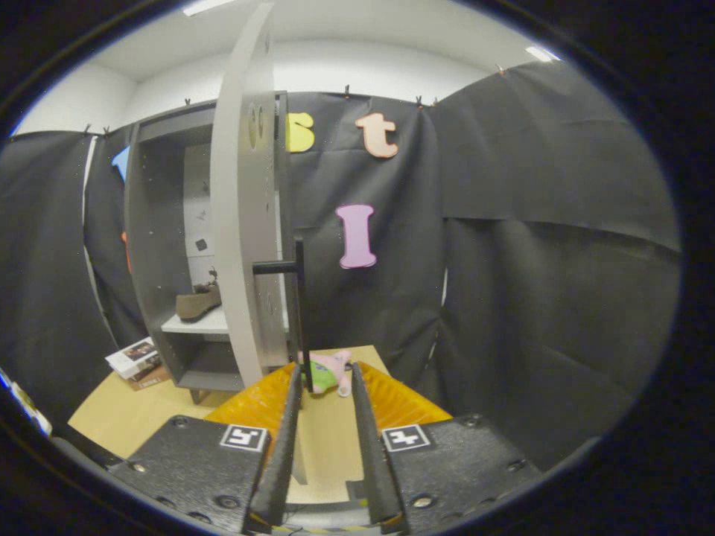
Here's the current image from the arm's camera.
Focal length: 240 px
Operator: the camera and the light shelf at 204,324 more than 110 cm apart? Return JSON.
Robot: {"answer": false}
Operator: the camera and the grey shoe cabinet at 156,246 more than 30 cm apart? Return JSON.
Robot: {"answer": true}
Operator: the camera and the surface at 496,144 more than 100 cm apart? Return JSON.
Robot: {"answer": false}
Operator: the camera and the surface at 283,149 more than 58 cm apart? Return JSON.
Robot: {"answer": false}
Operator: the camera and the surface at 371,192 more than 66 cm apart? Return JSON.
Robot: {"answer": true}
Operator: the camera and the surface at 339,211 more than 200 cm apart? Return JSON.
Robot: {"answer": false}
